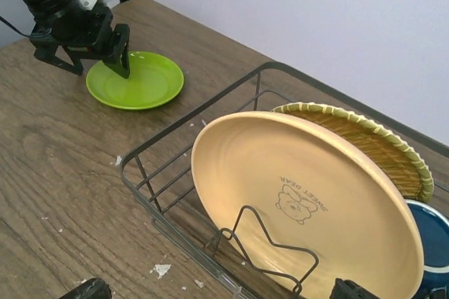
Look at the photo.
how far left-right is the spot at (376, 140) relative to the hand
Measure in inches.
It's 5.0 inches right.

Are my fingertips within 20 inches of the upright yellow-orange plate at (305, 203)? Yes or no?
Yes.

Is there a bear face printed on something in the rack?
Yes, a bear face is printed on the item at the front of the rack.

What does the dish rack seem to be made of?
Dark metal wire

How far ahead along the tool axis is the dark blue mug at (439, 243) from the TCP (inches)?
Looks like 5.6 inches.

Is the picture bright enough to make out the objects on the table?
Yes, the scene is lit well enough to make out the objects, though the picture is a little soft.

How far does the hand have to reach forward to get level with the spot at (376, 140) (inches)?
Roughly 6.9 inches.

